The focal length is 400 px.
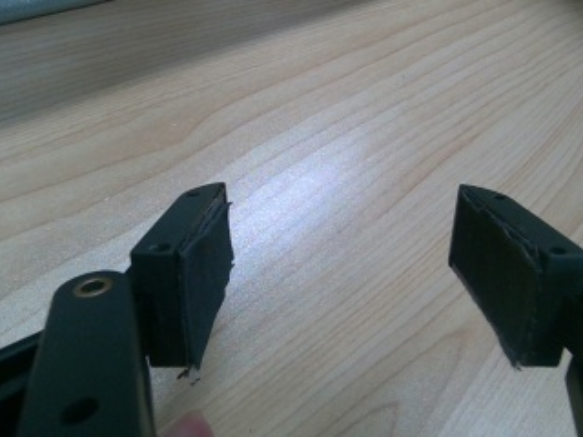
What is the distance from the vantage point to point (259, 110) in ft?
0.56

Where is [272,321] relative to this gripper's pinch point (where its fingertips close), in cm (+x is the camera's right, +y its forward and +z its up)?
(-2.3, 2.1, -3.2)

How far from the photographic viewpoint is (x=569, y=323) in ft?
0.23

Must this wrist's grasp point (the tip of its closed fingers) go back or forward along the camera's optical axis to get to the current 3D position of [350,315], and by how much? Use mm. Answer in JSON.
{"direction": "forward", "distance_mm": 28}

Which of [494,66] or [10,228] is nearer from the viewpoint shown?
[10,228]

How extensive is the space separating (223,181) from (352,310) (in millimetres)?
68

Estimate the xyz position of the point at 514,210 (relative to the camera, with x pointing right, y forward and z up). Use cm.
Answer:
(5.0, 8.5, 0.2)

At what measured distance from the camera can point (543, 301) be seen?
7.0 centimetres

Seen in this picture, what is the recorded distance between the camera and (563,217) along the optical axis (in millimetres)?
187

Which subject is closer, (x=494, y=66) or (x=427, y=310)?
(x=427, y=310)

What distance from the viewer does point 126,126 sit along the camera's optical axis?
5.96 inches

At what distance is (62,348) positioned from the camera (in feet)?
0.20

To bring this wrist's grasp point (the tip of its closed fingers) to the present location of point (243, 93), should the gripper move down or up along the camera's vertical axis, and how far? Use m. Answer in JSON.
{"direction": "up", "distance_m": 0.056}

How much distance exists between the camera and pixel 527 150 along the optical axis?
20.3 cm

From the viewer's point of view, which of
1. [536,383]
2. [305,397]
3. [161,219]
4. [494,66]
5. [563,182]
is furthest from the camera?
[494,66]

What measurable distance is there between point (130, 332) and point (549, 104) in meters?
0.26

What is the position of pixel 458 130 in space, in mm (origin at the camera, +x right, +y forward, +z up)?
(85, 197, 45)

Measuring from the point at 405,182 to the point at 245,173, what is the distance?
7.0 cm

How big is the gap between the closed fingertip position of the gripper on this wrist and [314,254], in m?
0.04

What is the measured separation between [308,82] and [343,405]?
0.450 feet

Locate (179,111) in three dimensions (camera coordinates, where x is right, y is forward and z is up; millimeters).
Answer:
(-44, 160, 42)

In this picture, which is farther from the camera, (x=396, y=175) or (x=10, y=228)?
(x=396, y=175)

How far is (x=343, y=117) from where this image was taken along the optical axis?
180 mm

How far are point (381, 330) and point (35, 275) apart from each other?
0.11 metres

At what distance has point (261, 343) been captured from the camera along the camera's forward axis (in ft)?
0.42

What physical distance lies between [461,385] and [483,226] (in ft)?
0.26

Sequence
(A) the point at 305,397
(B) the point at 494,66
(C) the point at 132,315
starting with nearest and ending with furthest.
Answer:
(C) the point at 132,315 < (A) the point at 305,397 < (B) the point at 494,66
